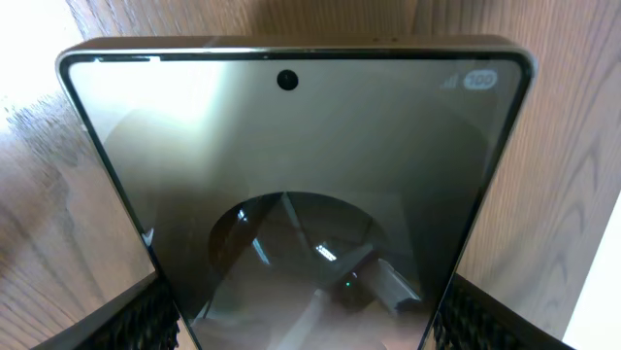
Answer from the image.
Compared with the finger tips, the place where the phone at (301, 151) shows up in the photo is higher.
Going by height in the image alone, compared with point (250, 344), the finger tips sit higher.
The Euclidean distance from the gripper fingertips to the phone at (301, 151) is 0.049 metres.
